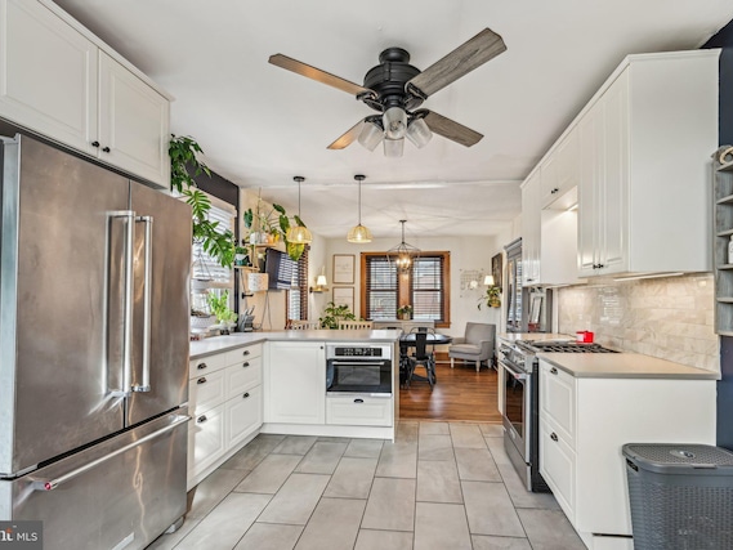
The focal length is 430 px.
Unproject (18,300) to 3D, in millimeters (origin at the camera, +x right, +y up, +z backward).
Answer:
(-1156, -86, -1419)

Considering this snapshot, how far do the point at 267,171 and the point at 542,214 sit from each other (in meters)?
2.58

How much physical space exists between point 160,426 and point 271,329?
3.46 metres

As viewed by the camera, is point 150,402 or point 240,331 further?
point 240,331

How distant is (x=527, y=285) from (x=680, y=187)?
2.13m

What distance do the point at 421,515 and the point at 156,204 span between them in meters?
2.22

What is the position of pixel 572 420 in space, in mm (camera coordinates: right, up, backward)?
(1034, -731, -2146)

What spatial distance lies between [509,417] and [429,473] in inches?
30.8

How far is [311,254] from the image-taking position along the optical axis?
779 cm

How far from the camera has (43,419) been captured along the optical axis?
1.50 meters

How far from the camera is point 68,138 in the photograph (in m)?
1.71

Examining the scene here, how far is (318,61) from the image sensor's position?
224 centimetres

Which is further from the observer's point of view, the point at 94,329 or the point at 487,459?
the point at 487,459

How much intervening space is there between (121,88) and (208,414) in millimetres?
2000

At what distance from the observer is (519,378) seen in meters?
2.93

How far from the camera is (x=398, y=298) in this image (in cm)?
882

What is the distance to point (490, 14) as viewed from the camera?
185 centimetres

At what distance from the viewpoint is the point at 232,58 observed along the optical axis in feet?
7.24

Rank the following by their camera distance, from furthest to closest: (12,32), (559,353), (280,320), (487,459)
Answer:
(280,320) > (487,459) > (559,353) > (12,32)

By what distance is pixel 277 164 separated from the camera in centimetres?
395

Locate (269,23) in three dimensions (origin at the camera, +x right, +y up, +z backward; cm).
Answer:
(-43, 113, -192)

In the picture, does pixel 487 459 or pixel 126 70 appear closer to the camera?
pixel 126 70

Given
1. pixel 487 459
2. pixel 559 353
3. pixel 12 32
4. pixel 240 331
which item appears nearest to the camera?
pixel 12 32
